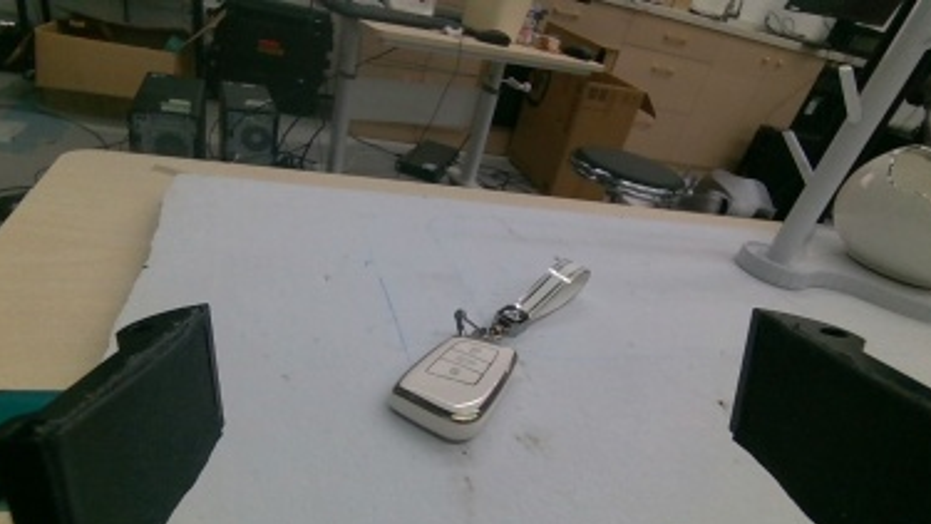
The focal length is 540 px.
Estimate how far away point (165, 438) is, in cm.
7.1
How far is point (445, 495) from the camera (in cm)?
20.7
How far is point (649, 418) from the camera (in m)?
0.271
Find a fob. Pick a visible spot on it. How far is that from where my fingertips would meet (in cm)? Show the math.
Where the fingertips would meet: pixel (468, 333), depth ≈ 11.4 cm
Fob: pixel (445, 391), depth ≈ 23.1 cm
Forward = object depth - fingertip depth = 23.1 - 11.4 = 11.7 cm
Right of the fingertips ≈ 0.0 cm
Down from the fingertips ≈ 3.2 cm
Distance = √(forward² + right² + down²) = √(11.7² + 0.0² + 3.2²) = 12.1 cm
